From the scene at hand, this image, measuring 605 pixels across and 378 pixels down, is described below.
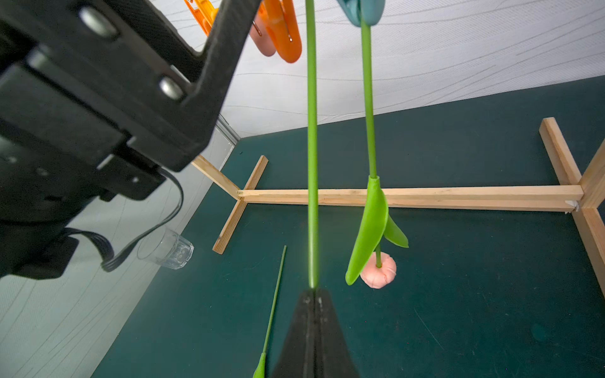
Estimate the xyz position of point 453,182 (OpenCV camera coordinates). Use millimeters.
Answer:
(253, -11, 350)

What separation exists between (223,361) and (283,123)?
1.889 feet

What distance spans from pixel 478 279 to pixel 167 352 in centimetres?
54.2

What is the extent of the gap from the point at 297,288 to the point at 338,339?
0.331m

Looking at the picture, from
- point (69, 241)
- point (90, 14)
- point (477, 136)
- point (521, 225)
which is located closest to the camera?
point (90, 14)

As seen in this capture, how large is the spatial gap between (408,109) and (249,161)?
1.573 feet

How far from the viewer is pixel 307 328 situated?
0.244 ft

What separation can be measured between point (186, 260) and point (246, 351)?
295mm

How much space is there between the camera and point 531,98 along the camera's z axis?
0.370m

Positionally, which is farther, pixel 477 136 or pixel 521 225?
pixel 477 136

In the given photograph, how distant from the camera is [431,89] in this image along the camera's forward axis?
0.455 meters

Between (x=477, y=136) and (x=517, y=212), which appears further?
(x=477, y=136)

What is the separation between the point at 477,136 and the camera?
0.377 m

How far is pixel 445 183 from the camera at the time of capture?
13.98 inches

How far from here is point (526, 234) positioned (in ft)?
0.881

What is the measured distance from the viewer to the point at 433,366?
0.795ft

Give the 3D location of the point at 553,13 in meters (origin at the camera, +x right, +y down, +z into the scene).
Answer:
(0.388, -0.254, 0.311)

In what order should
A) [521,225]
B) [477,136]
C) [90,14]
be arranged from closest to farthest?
[90,14] → [521,225] → [477,136]

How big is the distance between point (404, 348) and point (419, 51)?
48.1cm

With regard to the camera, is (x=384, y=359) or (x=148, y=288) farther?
(x=148, y=288)

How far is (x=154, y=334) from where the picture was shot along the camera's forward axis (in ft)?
1.530

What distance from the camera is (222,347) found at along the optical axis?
37.6 cm

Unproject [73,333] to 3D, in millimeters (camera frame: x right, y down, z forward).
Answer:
(-527, 308, 509)
